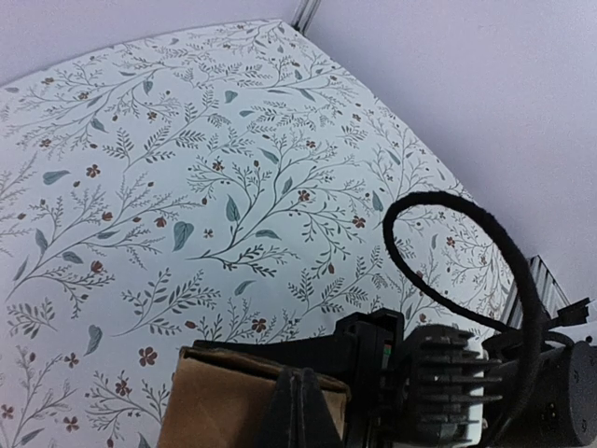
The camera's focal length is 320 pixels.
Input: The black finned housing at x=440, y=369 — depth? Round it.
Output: About 7 centimeters.
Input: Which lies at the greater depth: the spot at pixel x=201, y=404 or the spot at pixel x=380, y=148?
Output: The spot at pixel x=380, y=148.
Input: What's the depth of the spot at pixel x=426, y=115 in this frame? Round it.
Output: About 57 centimeters.
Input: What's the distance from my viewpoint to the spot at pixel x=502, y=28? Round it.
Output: About 39 centimeters.
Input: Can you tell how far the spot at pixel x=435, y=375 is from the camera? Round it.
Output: About 7 centimeters.
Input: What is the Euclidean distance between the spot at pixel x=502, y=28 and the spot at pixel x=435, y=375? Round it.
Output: About 57 centimeters.
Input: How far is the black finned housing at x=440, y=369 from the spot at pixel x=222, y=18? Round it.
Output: About 64 centimeters.
